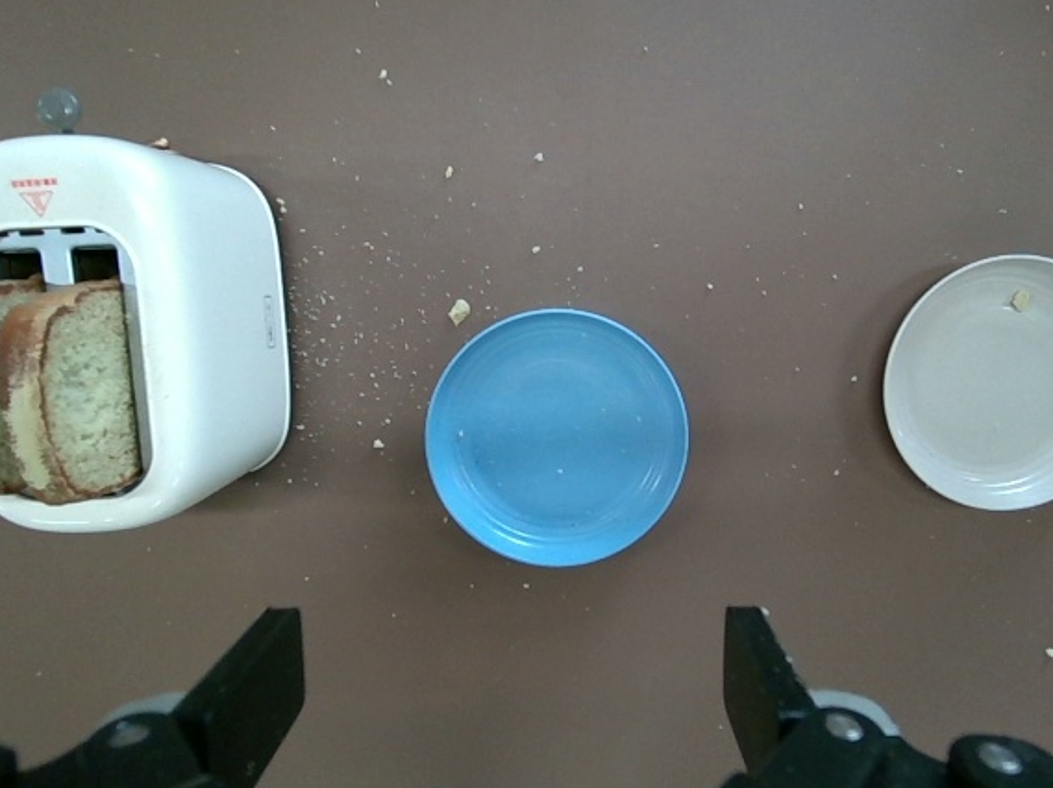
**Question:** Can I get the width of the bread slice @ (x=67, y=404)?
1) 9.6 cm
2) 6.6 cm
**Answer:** 2

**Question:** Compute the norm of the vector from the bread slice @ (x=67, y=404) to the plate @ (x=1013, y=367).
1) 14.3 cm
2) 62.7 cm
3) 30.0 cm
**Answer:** 2

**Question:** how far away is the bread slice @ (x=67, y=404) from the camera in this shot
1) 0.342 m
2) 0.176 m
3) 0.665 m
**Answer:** 1

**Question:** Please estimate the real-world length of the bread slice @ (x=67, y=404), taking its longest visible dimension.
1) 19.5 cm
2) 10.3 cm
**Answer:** 2

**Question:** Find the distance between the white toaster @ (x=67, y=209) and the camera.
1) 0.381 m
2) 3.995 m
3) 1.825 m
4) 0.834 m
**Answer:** 1

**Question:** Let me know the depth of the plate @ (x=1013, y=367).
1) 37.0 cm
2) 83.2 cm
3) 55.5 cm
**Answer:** 3

